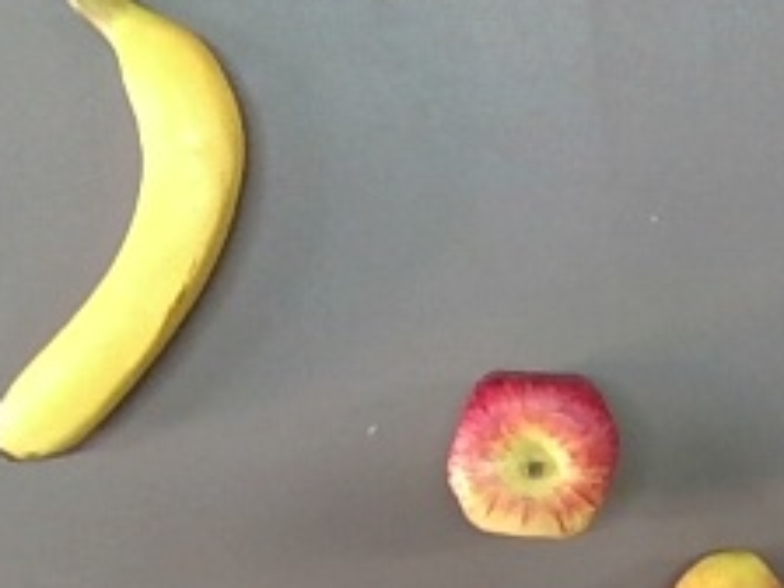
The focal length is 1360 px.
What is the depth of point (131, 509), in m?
0.570
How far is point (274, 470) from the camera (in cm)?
56.7
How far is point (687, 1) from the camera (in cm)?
52.8
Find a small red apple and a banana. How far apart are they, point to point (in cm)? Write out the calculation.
Small red apple: at (533, 449), depth ~ 50.6 cm
Banana: at (145, 299), depth ~ 52.2 cm
Offset in the image plane ~ 16.0 cm
Depth offset = 52.2 - 50.6 = 1.6 cm
Straight-line distance = sqrt(offset in the image plane**2 + depth offset**2) = sqrt(16.0**2 + 1.6**2) = 16.1 cm
